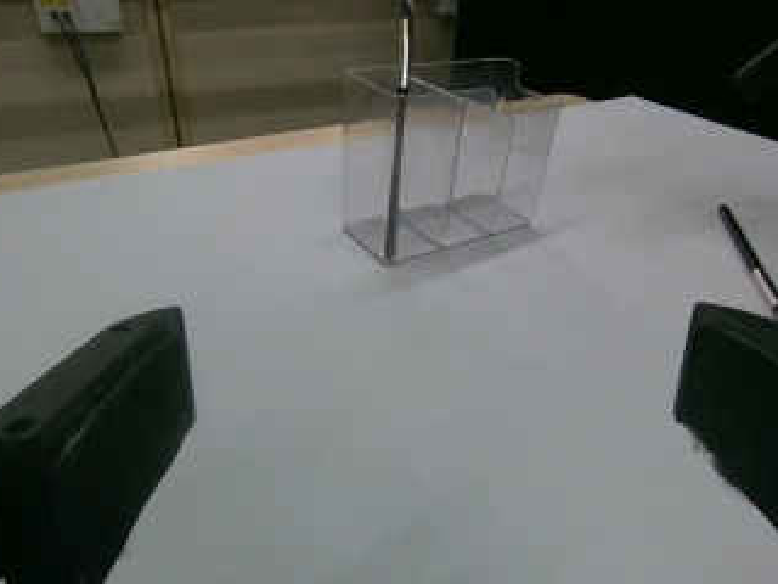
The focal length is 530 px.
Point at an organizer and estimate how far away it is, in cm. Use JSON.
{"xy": [470, 159], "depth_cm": 30.6}
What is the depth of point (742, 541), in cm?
18.8
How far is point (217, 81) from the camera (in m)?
1.449
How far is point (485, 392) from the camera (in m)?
0.239
